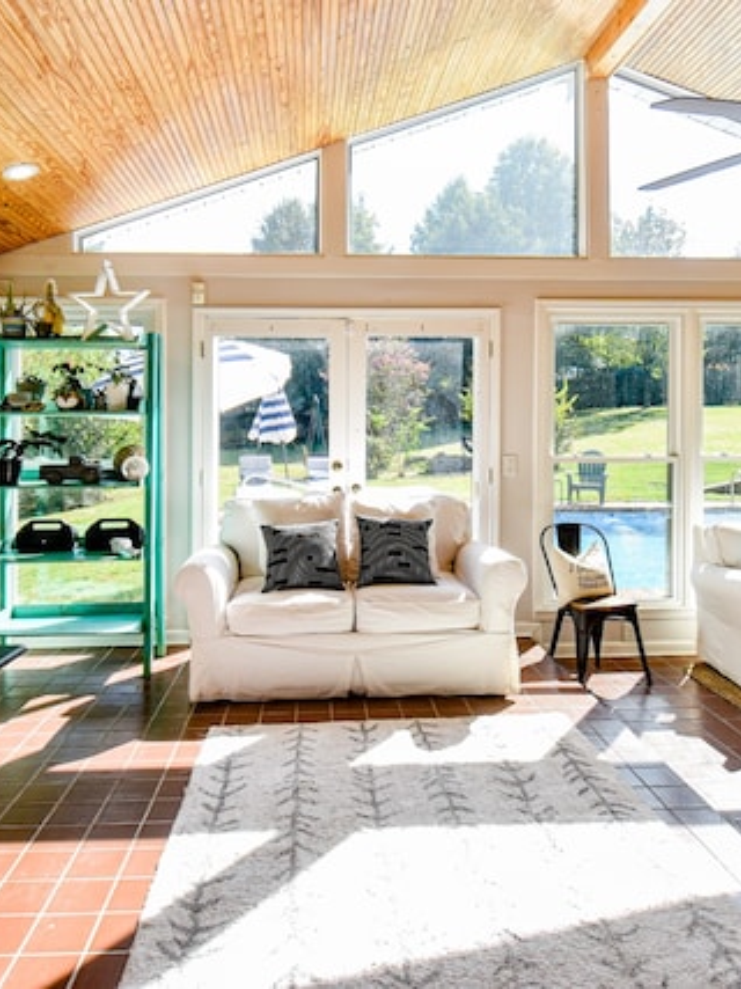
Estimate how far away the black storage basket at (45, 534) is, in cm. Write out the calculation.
Opposite edges: (12, 542), (77, 539)
Actual size ~ 33.8 cm
Size in pixels = sqrt((77 - 12)**2 + (542 - 539)**2) = 65 px
Focal length ~ 910 px
Distance = focal length * actual size / size in pixels = 910 * 33.8 / 65 = 473.2 cm
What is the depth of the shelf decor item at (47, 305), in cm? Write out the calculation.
Opposite edges: (47, 280), (59, 336)
Actual size ~ 29.8 cm
Size in pixels = sqrt((59 - 47)**2 + (336 - 280)**2) = 57 px
Distance = focal length * actual size / size in pixels = 910 * 29.8 / 57 = 475.8 cm
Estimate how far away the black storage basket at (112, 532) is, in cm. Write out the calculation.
Opposite edges: (83, 536), (143, 534)
Actual size ~ 31.6 cm
Size in pixels = sqrt((143 - 83)**2 + (536 - 534)**2) = 60 px
Distance = focal length * actual size / size in pixels = 910 * 31.6 / 60 = 479.3 cm
